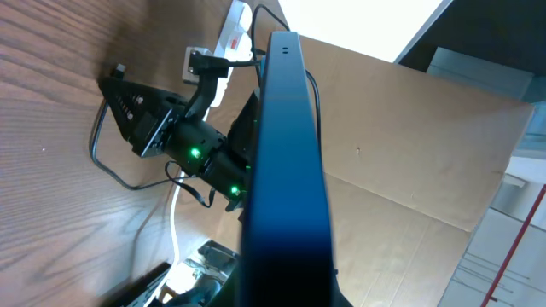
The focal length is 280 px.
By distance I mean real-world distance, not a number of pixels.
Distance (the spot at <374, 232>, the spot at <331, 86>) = 20.8 in
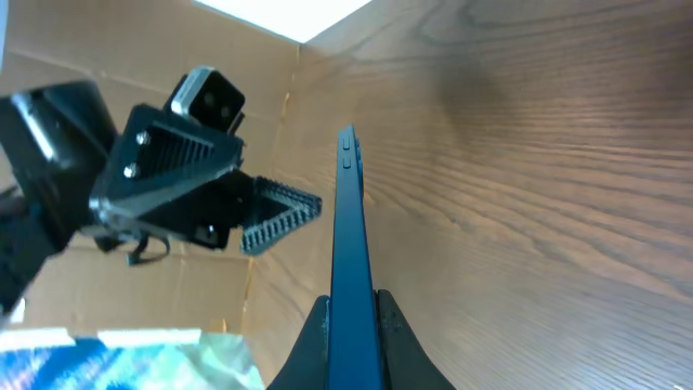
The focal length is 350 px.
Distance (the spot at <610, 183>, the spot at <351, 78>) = 18.4 in
